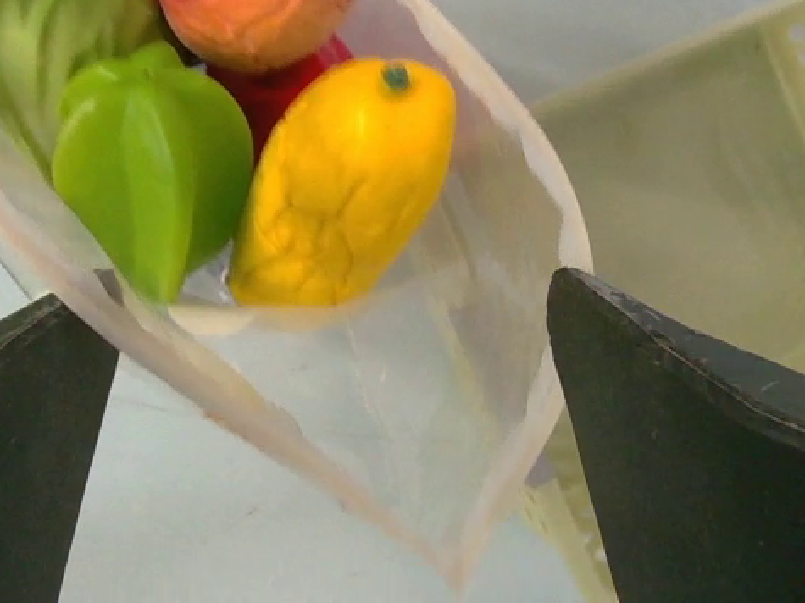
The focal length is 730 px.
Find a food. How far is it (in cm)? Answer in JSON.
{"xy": [353, 170], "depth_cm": 18.3}
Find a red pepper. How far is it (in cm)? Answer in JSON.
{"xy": [268, 90], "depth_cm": 22.3}
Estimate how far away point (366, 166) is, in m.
0.182
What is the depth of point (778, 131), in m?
0.442
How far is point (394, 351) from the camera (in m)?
0.373
